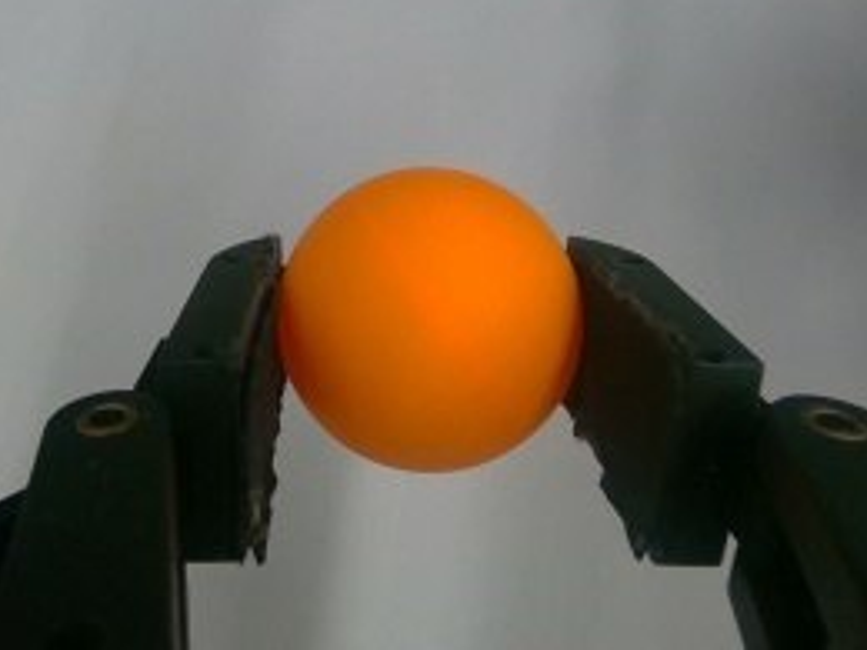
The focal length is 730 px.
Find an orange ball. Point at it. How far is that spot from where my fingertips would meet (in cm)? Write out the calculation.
Where the fingertips would meet: at (422, 297), depth ≈ 11.4 cm
Orange ball: at (431, 298), depth ≈ 7.5 cm
Ahead = object depth − fingertip depth = 7.5 − 11.4 = -3.9 cm
Right of the fingertips ≈ -0.2 cm
Down from the fingertips ≈ -0.2 cm
Distance = √(ahead² + right² + down²) = √((-3.9)² + (-0.2)² + (-0.2)²) = 3.9 cm
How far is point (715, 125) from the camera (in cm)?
23.0
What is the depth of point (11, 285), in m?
0.23
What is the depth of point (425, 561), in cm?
19.8
